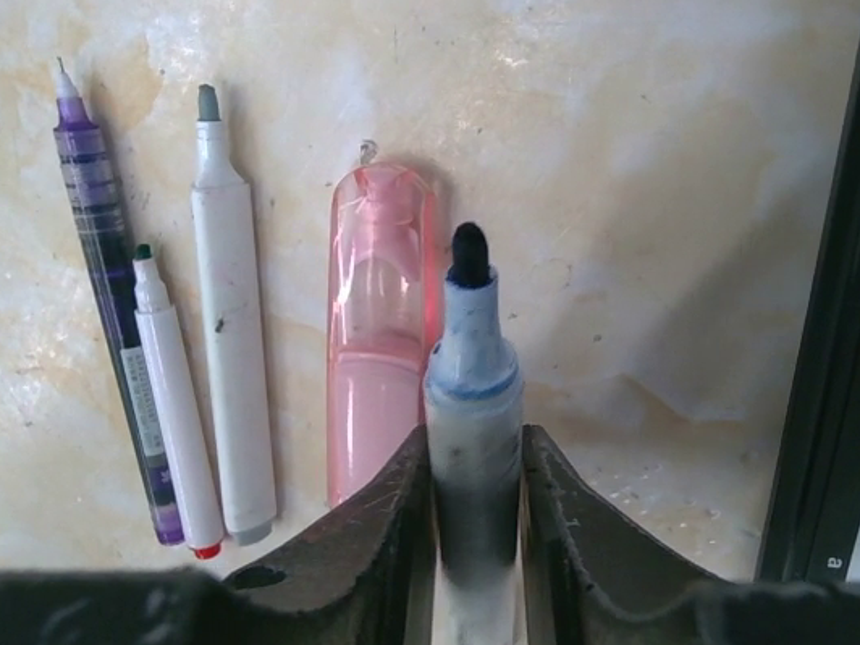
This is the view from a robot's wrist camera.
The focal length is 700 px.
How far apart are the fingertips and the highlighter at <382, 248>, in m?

roughly 0.045 metres

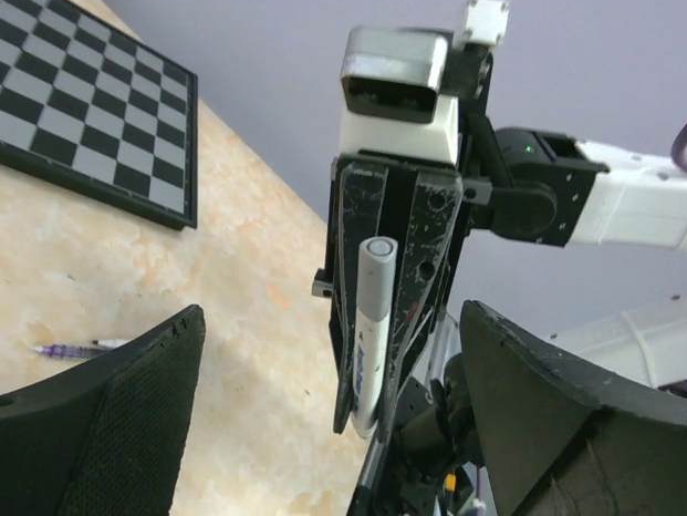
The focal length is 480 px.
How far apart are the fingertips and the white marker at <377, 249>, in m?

roughly 0.027 metres

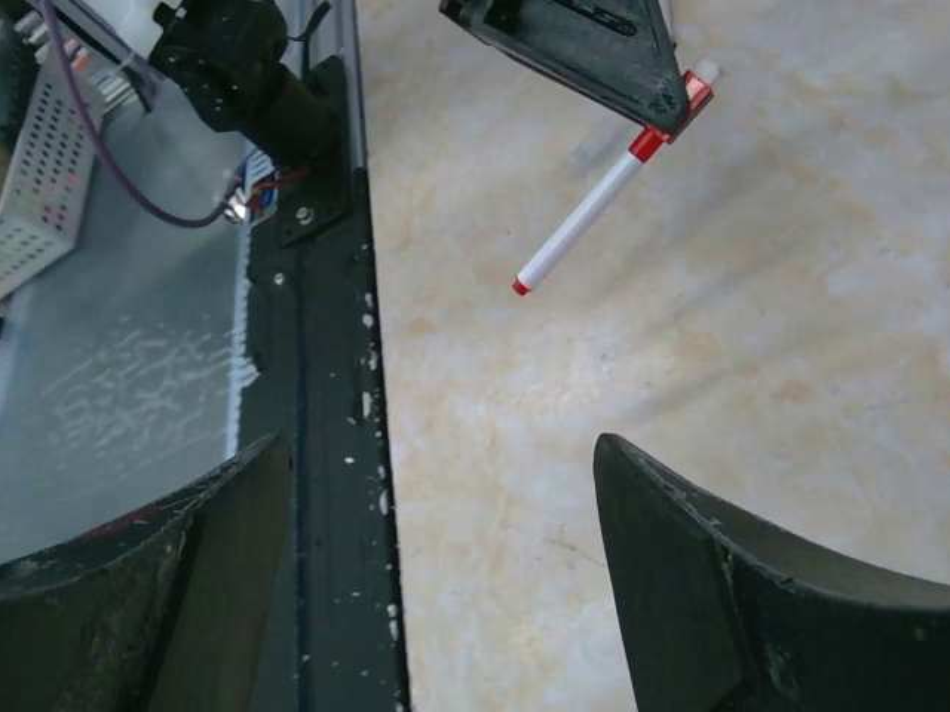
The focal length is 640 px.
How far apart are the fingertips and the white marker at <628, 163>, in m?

roughly 0.144 metres

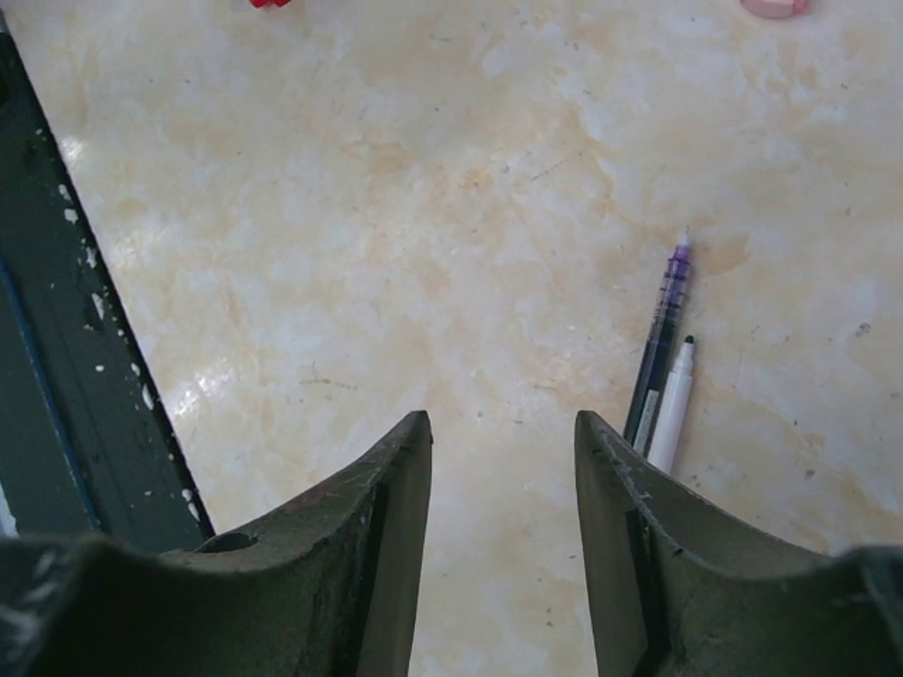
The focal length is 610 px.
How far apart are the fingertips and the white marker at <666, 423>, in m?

roughly 0.105 metres

